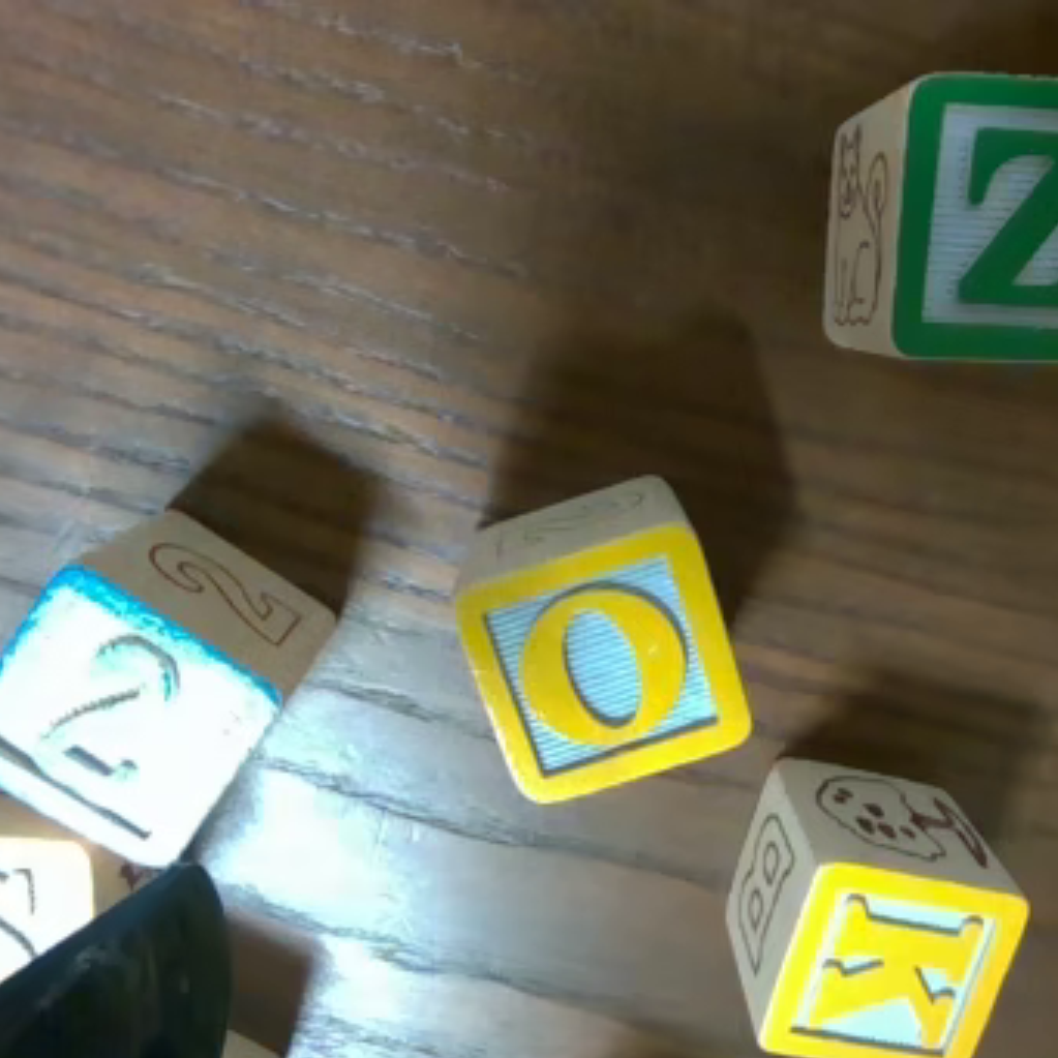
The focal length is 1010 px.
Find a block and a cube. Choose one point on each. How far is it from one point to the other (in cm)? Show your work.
Block: pixel (591, 625), depth ≈ 12.1 cm
Cube: pixel (997, 190), depth ≈ 11.0 cm
Offset across the image ≈ 6.6 cm
Depth offset = 12.1 - 11.0 = 1.1 cm
Straight-line distance = sqrt(offset across the image^2 + depth offset^2) = sqrt(6.6^2 + 1.1^2) = 6.7 cm
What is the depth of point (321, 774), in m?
0.16
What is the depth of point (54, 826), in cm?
12.5
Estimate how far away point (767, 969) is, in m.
0.14
